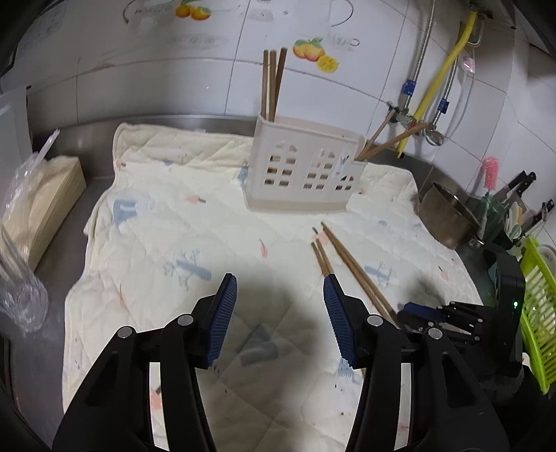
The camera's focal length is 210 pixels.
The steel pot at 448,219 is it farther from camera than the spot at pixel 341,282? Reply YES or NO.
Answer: YES
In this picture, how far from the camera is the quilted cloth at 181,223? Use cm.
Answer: 27.7 cm
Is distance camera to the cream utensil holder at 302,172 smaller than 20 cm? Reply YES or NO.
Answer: NO
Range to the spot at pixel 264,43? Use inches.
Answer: 10.9 in
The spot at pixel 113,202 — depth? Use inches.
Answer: 9.7 in
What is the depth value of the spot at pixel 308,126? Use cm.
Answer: 32.0 cm
